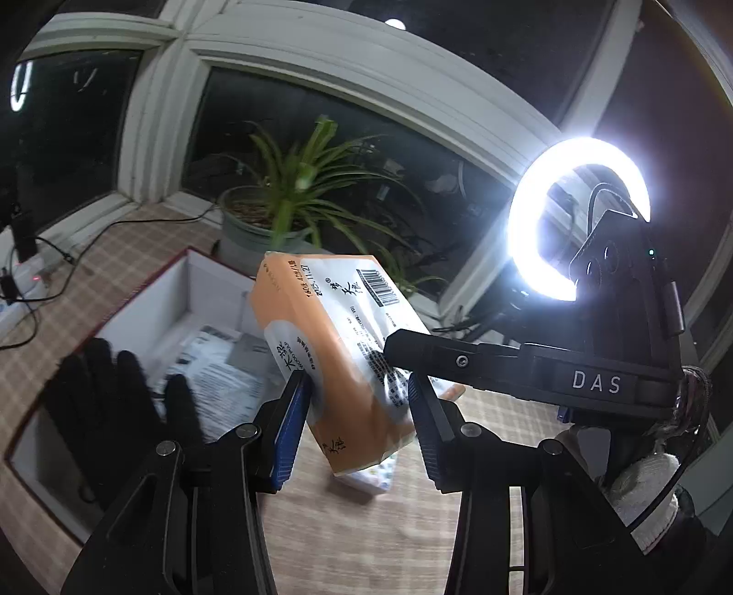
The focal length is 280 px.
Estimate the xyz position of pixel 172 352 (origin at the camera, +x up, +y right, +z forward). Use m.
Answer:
(-0.055, -0.215, 0.266)

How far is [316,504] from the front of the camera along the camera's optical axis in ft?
0.724

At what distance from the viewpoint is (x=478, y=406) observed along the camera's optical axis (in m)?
0.419

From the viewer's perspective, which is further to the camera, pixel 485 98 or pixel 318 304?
pixel 485 98

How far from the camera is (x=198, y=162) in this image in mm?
450

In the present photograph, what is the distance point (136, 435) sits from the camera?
13.7 centimetres

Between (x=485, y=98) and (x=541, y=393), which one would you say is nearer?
(x=541, y=393)

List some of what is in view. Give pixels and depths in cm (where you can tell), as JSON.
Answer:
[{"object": "small patterned tissue packet", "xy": [370, 476], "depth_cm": 24.3}, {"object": "box", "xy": [151, 292], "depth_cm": 22.1}, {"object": "black glove", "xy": [115, 402]}]

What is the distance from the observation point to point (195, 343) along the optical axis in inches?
10.38

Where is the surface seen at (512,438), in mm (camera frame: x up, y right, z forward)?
(-227, 257, 390)

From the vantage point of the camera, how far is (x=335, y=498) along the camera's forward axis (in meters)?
0.234

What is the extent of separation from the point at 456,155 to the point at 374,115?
14.8 cm

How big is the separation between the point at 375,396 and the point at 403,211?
422 millimetres

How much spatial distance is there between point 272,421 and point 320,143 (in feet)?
0.910

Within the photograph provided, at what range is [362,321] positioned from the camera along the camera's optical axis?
12.7 cm

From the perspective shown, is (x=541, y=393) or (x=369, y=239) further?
(x=369, y=239)

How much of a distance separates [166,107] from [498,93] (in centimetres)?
55.9

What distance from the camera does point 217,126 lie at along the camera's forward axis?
1.331 ft
